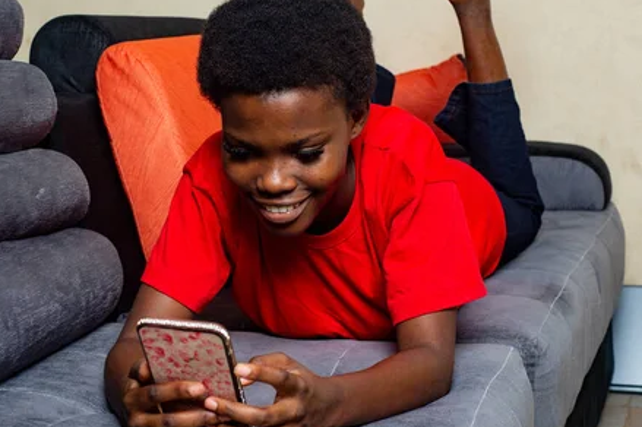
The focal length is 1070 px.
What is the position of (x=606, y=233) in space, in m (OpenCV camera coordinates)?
(0.63, 0.04, 2.39)

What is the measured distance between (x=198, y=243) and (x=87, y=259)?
270 mm

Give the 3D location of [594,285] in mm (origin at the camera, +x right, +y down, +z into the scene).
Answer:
(520, 138, 2059)

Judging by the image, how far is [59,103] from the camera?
6.06ft

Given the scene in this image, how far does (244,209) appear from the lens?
4.95 ft

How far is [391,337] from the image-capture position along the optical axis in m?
1.61

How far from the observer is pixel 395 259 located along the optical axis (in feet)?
4.66

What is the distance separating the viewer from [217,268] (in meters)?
1.48

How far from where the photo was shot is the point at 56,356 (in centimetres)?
157

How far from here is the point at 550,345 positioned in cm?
161

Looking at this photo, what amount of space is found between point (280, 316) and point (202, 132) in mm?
469

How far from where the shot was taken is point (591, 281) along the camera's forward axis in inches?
80.6

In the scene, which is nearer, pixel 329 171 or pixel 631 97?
pixel 329 171

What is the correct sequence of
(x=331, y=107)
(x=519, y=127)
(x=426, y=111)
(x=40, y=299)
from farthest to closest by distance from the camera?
(x=426, y=111) → (x=519, y=127) → (x=40, y=299) → (x=331, y=107)

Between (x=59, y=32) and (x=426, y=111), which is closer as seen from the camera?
(x=59, y=32)

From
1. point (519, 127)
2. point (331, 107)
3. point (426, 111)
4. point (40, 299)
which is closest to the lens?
point (331, 107)

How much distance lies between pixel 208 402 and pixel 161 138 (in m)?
0.84

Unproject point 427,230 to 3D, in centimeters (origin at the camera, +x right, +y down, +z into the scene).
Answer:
(14, 2, 142)

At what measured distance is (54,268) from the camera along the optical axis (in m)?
1.56

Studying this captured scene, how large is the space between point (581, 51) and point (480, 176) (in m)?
0.87

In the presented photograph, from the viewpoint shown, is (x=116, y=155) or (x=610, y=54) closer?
(x=116, y=155)

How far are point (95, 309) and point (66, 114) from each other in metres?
0.38

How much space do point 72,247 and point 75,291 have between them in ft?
0.28
